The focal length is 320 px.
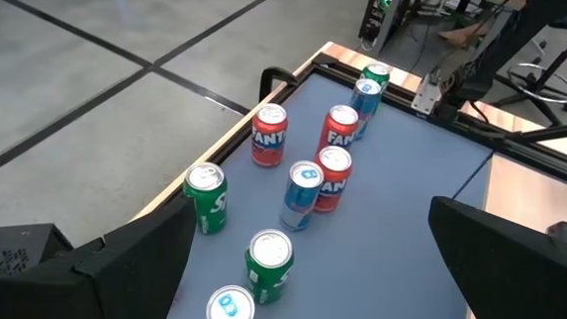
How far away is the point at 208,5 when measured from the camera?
9.264 feet

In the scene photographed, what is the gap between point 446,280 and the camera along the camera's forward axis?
1.812 ft

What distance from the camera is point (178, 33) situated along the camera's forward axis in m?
2.47

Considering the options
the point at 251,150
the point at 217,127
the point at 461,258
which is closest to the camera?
the point at 461,258

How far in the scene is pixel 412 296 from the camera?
0.53 metres

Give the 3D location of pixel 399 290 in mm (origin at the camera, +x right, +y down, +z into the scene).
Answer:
(192, 218, 532)

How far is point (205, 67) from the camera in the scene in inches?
87.77

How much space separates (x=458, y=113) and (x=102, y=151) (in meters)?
1.64

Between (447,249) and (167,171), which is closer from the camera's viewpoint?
(447,249)

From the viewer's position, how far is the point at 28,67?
2.03 meters

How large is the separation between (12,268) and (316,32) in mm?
2570

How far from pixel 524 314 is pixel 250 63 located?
2379mm

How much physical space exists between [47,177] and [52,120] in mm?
415

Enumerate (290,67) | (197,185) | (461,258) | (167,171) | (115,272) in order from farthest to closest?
1. (290,67)
2. (167,171)
3. (197,185)
4. (461,258)
5. (115,272)

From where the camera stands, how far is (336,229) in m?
0.59

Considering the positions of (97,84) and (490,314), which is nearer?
(490,314)

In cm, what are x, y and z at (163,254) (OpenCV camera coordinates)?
(-3.2, 2.5, 8.4)

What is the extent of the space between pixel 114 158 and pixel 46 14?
1.69 metres

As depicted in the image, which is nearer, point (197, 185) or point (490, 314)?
point (490, 314)

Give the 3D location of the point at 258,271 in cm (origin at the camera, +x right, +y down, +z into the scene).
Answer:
(-3.3, 14.6, 41.9)

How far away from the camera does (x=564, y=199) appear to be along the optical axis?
0.49m

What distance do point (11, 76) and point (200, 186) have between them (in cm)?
223.3

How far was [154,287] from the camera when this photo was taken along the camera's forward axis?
8.1 cm
